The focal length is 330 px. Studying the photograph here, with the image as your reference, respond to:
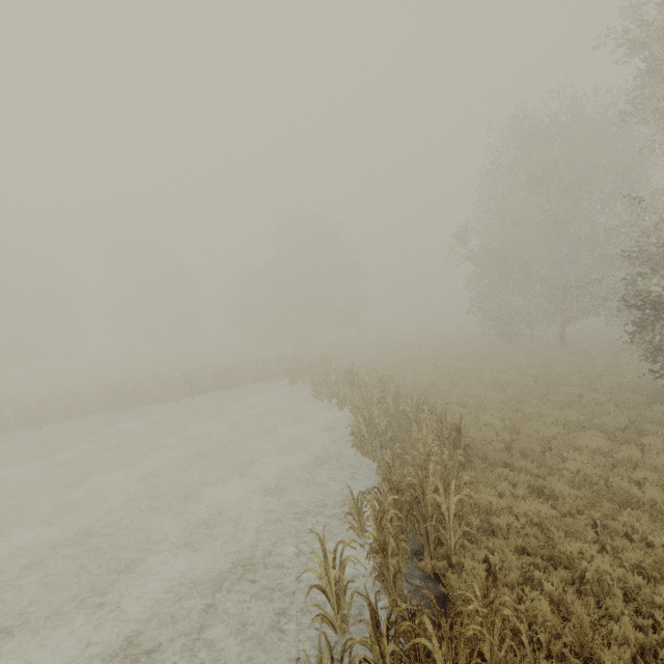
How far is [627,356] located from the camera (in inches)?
838

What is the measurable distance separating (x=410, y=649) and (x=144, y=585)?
630 centimetres

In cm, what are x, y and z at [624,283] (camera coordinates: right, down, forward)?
(1106, -183, 1258)

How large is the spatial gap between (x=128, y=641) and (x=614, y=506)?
33.8 feet

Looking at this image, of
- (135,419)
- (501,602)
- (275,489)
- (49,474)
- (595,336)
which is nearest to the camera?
(501,602)

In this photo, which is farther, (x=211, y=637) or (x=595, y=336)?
(x=595, y=336)

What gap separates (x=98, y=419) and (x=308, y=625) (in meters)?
19.9

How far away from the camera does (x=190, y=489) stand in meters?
11.6

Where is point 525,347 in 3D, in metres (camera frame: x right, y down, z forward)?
(16.44, 1.28, 28.20)

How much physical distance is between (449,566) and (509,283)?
2455 cm

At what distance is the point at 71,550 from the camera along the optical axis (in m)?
8.91

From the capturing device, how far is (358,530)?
25.2 ft

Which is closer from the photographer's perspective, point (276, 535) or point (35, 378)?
point (276, 535)

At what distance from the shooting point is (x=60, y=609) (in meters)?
7.02

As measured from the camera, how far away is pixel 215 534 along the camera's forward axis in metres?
8.90

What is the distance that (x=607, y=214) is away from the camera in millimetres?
19906

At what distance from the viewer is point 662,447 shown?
31.9ft

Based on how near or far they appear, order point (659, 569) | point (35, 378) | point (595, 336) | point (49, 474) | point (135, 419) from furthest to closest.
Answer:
1. point (35, 378)
2. point (595, 336)
3. point (135, 419)
4. point (49, 474)
5. point (659, 569)

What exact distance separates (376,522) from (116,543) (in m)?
7.69

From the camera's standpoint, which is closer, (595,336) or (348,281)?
(595,336)

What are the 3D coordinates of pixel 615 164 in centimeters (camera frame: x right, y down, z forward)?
(1912, -1129, 2238)
